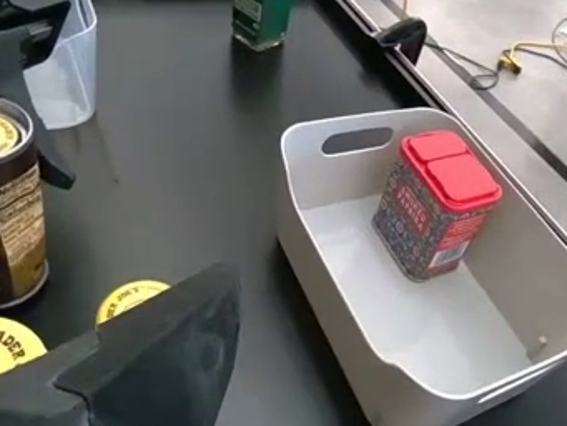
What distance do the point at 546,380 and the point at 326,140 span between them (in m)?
0.222

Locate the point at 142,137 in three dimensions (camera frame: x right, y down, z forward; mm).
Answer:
(-110, -61, 454)

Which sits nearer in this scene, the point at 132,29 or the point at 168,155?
the point at 168,155

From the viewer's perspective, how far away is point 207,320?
3.53 inches

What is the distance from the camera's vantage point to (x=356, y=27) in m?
0.609

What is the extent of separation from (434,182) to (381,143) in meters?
0.081

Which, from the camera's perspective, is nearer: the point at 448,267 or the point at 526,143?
the point at 448,267

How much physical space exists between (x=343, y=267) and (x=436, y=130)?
0.395 feet

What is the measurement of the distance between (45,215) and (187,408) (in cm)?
33.5

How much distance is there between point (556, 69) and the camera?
2583 millimetres

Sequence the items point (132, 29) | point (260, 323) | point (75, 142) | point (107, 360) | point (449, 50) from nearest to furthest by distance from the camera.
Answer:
point (107, 360)
point (260, 323)
point (75, 142)
point (132, 29)
point (449, 50)

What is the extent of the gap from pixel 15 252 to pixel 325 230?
0.195m

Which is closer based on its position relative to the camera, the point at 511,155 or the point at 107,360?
the point at 107,360

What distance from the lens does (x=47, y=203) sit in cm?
39.4

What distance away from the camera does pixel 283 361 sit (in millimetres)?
333

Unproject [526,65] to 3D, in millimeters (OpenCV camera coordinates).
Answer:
(1237, -753, 2567)

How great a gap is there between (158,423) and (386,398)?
216mm

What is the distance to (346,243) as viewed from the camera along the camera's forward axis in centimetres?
39.7

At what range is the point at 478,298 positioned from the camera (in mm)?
374

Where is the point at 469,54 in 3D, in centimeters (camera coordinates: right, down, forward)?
(90.9, -77.7, 250.0)

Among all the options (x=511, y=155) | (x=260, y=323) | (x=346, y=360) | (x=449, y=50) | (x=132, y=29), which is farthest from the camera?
(x=449, y=50)

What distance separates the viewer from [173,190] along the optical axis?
1.372ft

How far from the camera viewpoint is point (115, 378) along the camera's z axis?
0.066 meters
